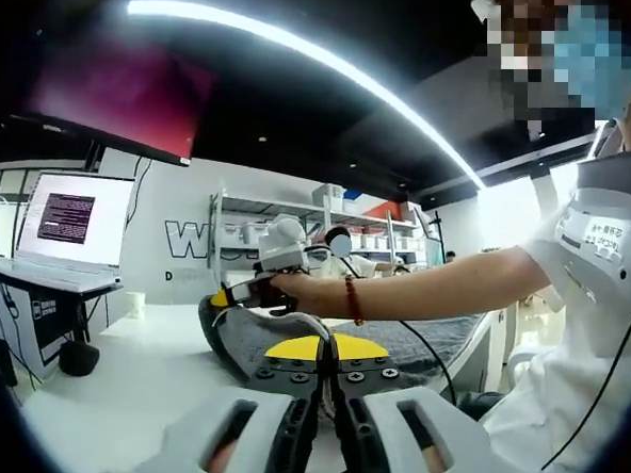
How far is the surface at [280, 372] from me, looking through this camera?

approx. 0.073 m

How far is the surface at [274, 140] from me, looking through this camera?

approx. 3.026 m

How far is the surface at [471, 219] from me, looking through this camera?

approx. 4.887 m

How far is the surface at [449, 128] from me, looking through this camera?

approx. 2.996 m

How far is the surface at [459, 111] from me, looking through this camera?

approx. 2.551 m

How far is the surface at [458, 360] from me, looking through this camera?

approx. 0.231 m

